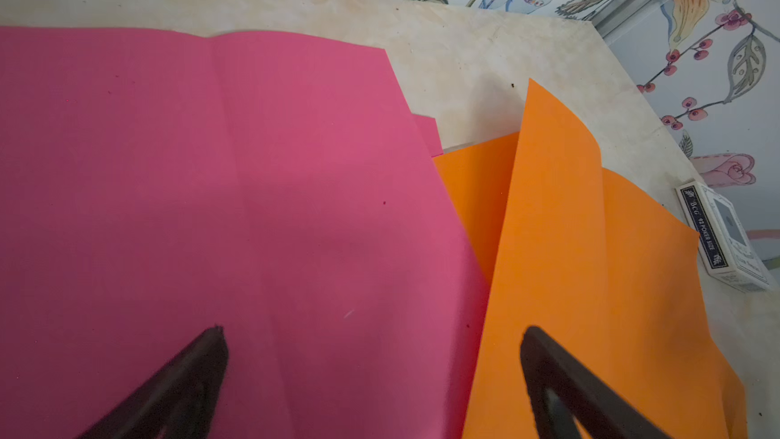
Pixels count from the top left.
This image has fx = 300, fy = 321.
Where does the pink sheet at 180,193 sit relative to the end effector, in its frame, along all three axes in inches?
2.9 inches left, 1.2 inches up and 1.4 inches forward, relative to the hand.
Find the depth of the small white card box at 722,234. In inches, please.
Looks like 11.1 inches.
Left or right: where is the buckled orange sheet at 576,261 relative to the jaws?
I'm going with right.
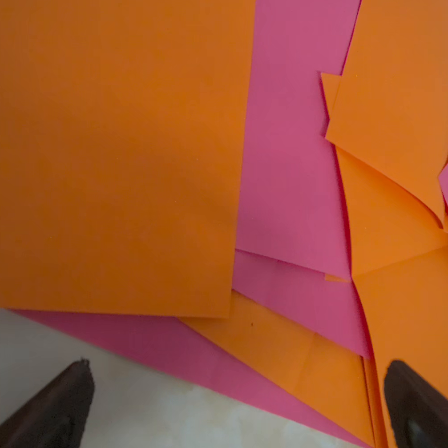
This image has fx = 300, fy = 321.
Find the depth of the orange sheet at 430,319. In inches, please.
Looks like 7.1 inches.
Left or right: where is the orange sheet at 430,319 relative to the jaws?
I'm going with right.
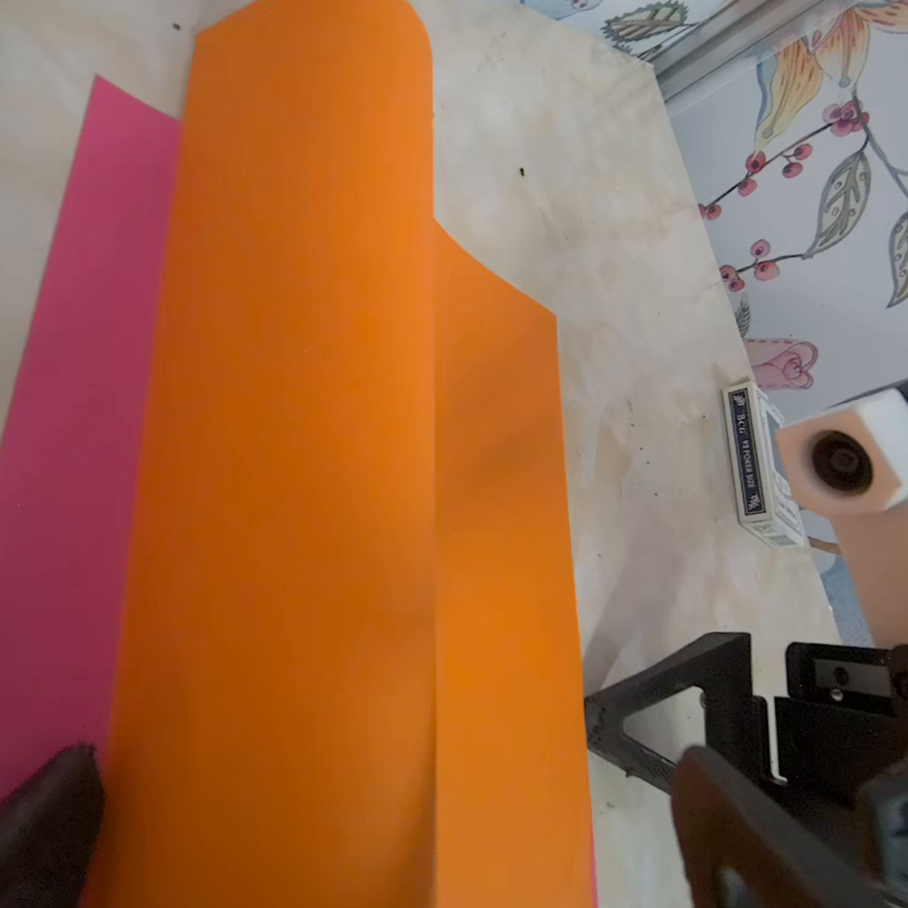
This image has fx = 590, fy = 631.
Find the depth of the pink sheet at 47,485. In inches, please.
Looks like 4.1 inches.
Left or right: where is the pink sheet at 47,485 relative to the jaws?
I'm going with left.
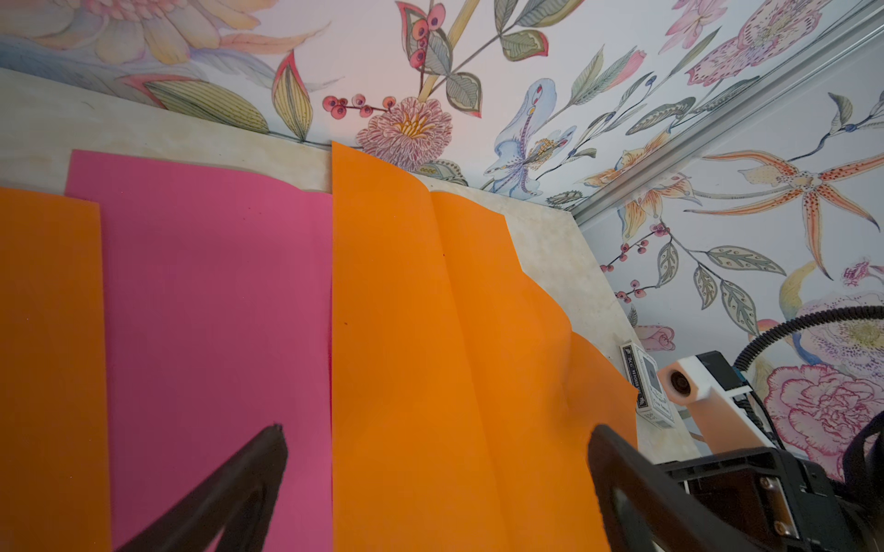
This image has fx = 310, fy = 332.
Find the depth of the small white card at 646,382. In inches, please.
Looks like 15.6 inches.
Left or right: where is the small white card at 646,382 relative to the jaws?
I'm going with right.
